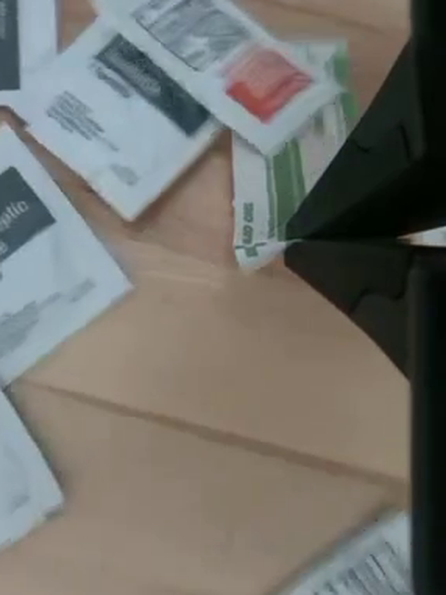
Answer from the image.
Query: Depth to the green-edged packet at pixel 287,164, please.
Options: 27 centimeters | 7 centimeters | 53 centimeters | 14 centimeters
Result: 14 centimeters
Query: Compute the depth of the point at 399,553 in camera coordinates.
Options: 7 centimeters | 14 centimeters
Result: 14 centimeters
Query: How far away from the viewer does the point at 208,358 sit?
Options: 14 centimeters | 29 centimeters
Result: 14 centimeters
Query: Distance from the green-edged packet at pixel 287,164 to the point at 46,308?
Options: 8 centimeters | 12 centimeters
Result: 8 centimeters
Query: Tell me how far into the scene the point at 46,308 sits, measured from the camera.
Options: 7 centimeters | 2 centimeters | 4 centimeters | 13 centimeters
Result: 13 centimeters
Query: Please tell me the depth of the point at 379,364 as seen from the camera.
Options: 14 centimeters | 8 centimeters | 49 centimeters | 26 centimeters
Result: 14 centimeters
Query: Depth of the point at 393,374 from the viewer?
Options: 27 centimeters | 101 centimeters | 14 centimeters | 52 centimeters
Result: 14 centimeters
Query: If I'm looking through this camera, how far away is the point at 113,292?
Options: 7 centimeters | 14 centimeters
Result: 14 centimeters
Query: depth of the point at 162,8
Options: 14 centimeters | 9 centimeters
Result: 14 centimeters
